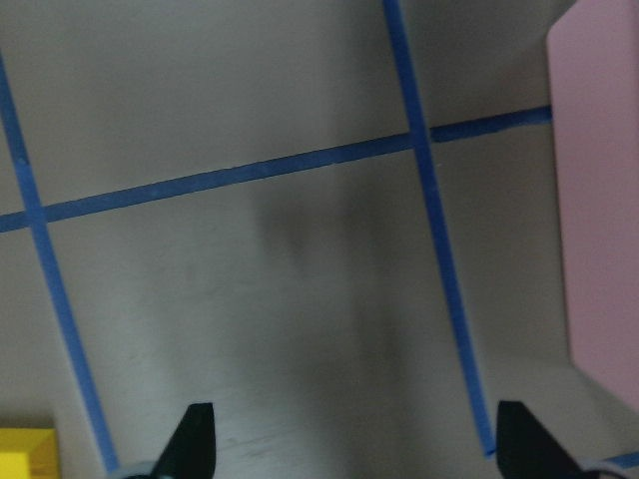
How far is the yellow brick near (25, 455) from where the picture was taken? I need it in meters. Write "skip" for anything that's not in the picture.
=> 0.264
